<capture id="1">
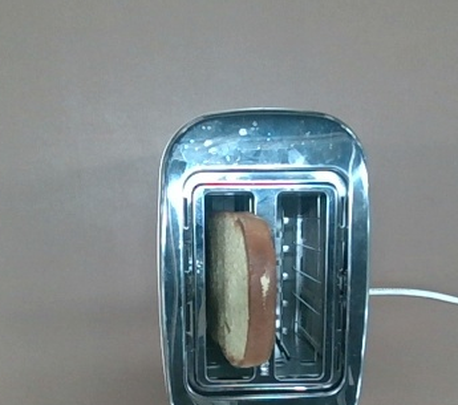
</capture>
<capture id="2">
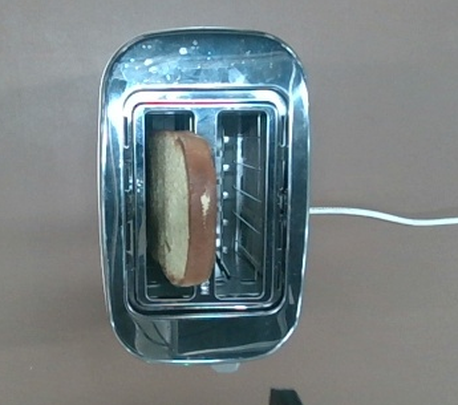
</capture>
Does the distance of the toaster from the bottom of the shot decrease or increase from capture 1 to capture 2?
increase

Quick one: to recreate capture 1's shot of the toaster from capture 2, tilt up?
yes

